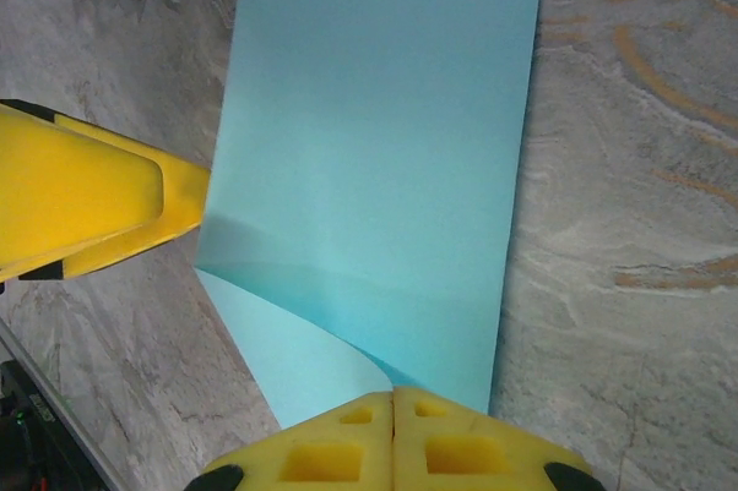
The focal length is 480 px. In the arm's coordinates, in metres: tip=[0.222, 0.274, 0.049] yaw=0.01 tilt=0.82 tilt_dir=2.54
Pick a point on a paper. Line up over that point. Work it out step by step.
Paper: pixel (358, 212)
Spot straight below the gripper: (478, 375)
Error right in the picture ≈ -0.036 m
Error up in the picture ≈ 0.040 m
Picture right, in the arm's axes = (cos(yaw), sin(yaw)) = (cos(0.01), sin(0.01)) = (1.000, 0.010)
Picture up, in the arm's axes = (-sin(yaw), cos(yaw)) = (-0.010, 1.000)
Move = error right · picture right + error up · picture up = -0.036 · (1.000, 0.010) + 0.040 · (-0.010, 1.000) = (-0.036, 0.040) m
New position = tip + move = (0.222, 0.274) + (-0.036, 0.040) = (0.186, 0.314) m
Length of the move = √((-0.036)² + 0.040²) = 0.054 m
Lined up to begin with (within 0.02 m)? 0.054 ≥ 0.02, so no
